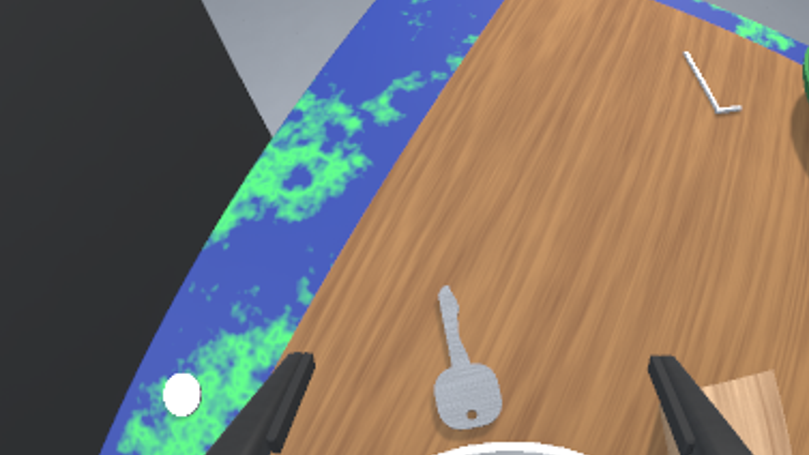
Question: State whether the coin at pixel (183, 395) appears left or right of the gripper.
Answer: left

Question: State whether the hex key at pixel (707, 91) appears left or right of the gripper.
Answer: right

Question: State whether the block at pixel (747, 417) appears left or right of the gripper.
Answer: right

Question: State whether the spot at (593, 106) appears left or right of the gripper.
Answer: right

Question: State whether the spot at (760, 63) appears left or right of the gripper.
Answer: right

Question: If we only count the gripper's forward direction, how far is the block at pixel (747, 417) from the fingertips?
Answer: ~0.033 meters

